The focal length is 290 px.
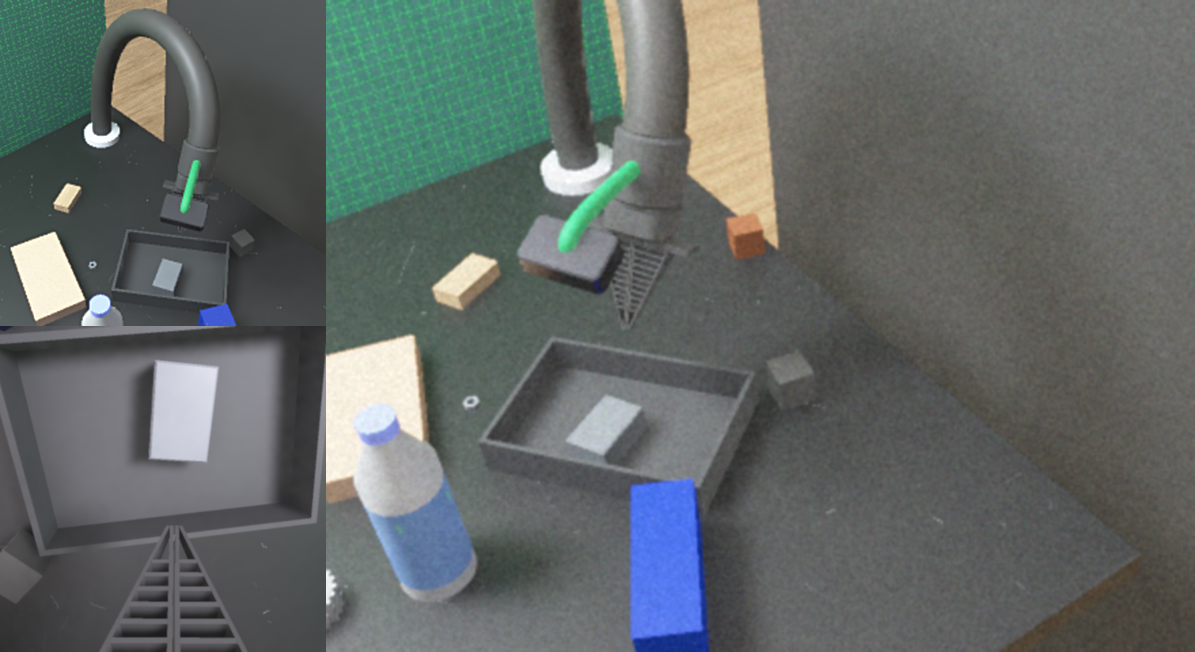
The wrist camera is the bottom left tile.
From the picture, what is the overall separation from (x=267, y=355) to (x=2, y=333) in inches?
7.25

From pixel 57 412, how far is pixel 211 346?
0.395 feet

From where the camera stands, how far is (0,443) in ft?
0.737

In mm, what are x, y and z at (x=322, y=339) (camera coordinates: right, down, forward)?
(101, -95, 183)

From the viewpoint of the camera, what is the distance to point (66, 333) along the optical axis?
0.556 ft

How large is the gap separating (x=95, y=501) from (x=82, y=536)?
0.030 m

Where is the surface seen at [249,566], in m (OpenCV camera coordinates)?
(0.082, 0.074, 0.276)

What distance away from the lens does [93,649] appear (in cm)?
29.8

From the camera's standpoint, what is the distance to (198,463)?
0.773ft

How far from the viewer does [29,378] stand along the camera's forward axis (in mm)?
208

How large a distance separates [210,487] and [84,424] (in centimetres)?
11.1

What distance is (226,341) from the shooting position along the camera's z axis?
20.6 centimetres

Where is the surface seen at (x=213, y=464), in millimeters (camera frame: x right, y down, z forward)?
(41, -20, 237)

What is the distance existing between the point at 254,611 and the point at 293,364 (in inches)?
9.08

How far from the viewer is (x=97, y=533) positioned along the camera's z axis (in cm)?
23.2

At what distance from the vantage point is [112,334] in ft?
0.560

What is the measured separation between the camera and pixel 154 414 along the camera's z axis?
193mm
